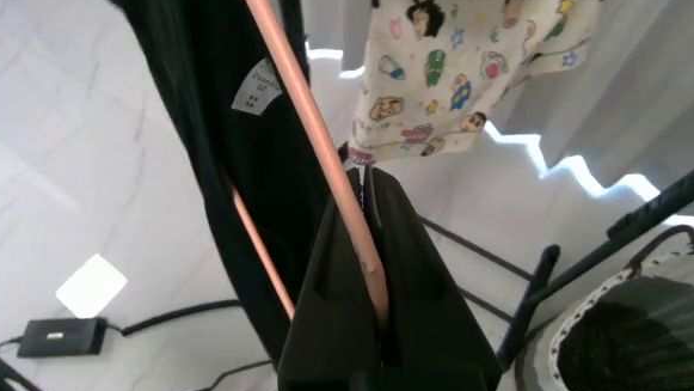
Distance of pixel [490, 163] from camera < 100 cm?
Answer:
No.
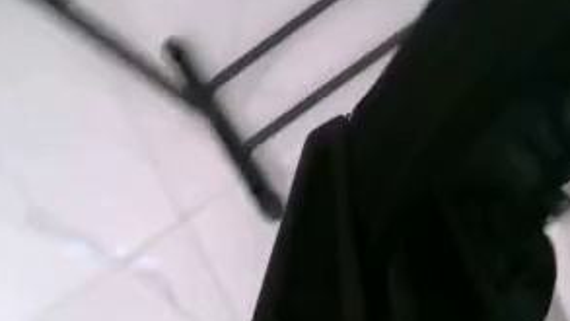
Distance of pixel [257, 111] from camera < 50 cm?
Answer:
No.
